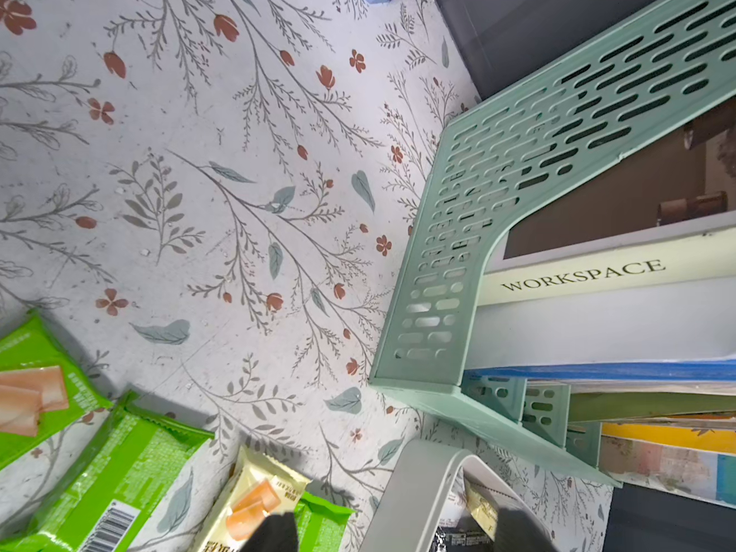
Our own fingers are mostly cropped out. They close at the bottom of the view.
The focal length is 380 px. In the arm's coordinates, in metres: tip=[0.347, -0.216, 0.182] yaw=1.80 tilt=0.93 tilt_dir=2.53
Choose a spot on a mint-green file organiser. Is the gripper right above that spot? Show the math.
Mint-green file organiser: pixel (717, 35)
Going straight down, the gripper lands at: (193, 439)
Gap right in the image ~ 0.191 m
Gap up in the image ~ 0.204 m
Image right, in the arm's axes = (cos(yaw), sin(yaw)) = (cos(1.80), sin(1.80)) = (-0.227, 0.974)
Image up, in the arm's axes = (-sin(yaw), cos(yaw)) = (-0.974, -0.227)
Move = gap right * image right + gap up * image up = 0.191 * (-0.227, 0.974) + 0.204 * (-0.974, -0.227) = (-0.242, 0.140) m
Goal = tip + move = (0.347, -0.216) + (-0.242, 0.140) = (0.105, -0.076) m
Distance to move = sqrt((-0.242)**2 + 0.140**2) = 0.280 m
Lined up (within 0.02 m)? 0.280 >= 0.02, so no
